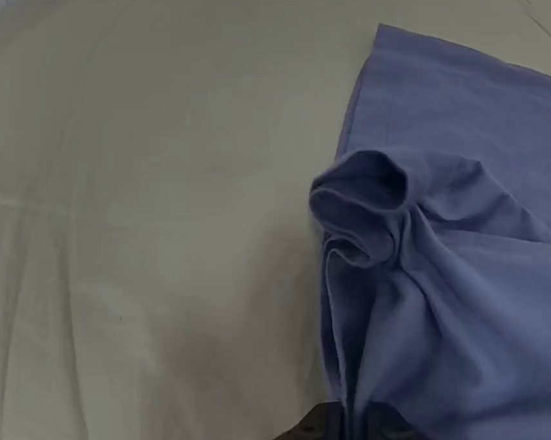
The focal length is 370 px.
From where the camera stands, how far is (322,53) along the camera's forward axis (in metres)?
0.251

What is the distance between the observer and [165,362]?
13.4 centimetres

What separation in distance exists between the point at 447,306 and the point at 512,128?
0.476 feet

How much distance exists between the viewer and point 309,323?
0.453 ft

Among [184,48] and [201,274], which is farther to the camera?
[184,48]

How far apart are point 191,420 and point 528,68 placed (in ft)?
1.054

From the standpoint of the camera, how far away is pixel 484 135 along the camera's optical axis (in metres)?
0.188

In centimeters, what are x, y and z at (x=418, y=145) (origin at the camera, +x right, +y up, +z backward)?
(7.5, 4.2, -18.5)

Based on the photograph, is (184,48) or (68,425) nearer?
(68,425)

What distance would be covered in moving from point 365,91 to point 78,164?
0.180m

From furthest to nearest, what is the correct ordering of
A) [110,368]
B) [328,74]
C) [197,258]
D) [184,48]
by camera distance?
[184,48]
[328,74]
[197,258]
[110,368]

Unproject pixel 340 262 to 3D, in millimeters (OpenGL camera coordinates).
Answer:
(25, -16, -137)

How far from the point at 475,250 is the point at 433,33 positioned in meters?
0.234

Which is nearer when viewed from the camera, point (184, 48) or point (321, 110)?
point (321, 110)

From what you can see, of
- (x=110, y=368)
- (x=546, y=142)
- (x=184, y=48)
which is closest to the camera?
(x=110, y=368)

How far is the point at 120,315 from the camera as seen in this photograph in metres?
0.147

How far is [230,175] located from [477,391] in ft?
0.485

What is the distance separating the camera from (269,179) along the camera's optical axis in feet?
0.598

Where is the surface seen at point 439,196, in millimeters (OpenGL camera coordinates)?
(71, 11, -149)

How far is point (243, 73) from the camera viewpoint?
0.789ft

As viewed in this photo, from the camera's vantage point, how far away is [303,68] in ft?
0.785

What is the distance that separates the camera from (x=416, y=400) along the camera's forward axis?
0.356 ft

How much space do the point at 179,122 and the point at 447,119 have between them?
0.160m
